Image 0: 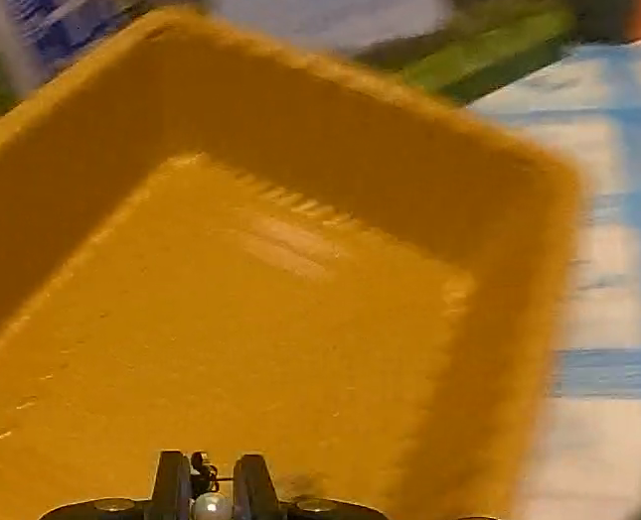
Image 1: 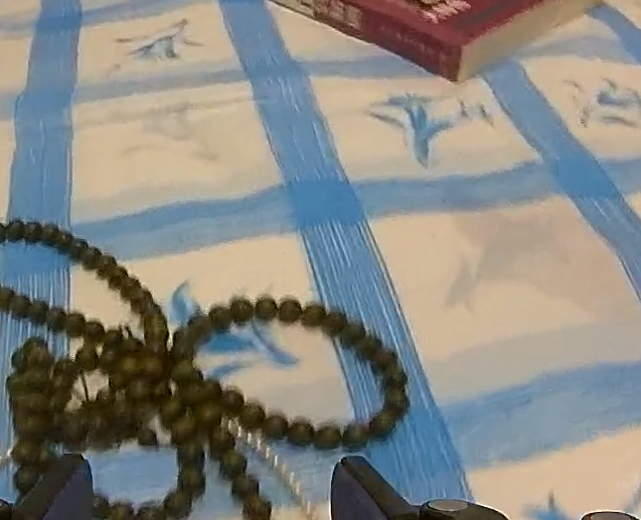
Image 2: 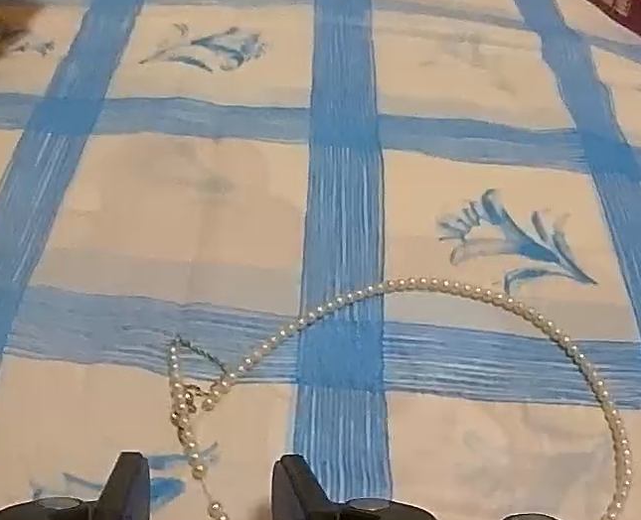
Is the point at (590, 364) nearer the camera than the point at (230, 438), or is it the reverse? The point at (230, 438).
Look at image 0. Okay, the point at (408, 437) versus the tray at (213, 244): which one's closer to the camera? The point at (408, 437).
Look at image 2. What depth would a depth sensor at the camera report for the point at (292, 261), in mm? ~243 mm.
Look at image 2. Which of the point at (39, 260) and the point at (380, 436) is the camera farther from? The point at (39, 260).
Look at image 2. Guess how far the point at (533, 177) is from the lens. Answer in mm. ~286 mm.
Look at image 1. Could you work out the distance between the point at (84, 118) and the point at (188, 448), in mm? ~196 mm.
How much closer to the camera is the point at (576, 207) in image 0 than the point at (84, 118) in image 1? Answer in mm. 60 mm.
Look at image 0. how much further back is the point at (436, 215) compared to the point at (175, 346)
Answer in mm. ~57 mm.
